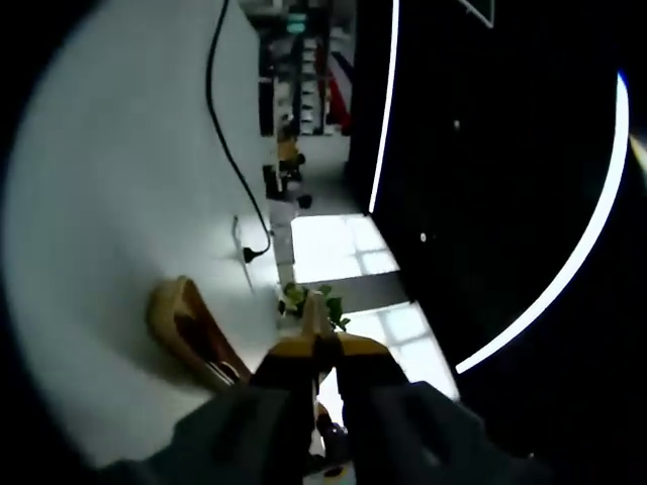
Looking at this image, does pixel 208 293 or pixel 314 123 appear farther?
pixel 314 123

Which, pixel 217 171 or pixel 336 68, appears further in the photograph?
pixel 336 68

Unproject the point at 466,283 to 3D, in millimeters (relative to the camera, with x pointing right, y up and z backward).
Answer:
(1693, -542, -2171)

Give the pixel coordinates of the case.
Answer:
(182, 322)

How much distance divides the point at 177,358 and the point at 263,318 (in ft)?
1.57

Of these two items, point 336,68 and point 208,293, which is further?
point 336,68

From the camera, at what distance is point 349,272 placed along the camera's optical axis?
346.3 cm

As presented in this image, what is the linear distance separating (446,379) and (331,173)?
518.1 centimetres

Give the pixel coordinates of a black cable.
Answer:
(220, 132)

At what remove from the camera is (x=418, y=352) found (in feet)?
7.79

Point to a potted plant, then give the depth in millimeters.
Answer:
(292, 299), 976 millimeters

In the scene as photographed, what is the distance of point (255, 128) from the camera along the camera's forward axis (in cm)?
63.7

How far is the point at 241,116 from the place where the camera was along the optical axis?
15.62 inches

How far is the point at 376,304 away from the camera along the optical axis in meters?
2.96

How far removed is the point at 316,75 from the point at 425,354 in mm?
5522

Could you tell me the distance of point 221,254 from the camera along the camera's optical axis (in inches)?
10.91

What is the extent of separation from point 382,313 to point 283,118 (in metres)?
3.06

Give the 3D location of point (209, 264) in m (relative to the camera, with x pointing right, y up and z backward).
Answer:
(-0.145, -0.030, -0.225)

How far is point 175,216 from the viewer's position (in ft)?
0.48

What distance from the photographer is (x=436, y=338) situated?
2497mm
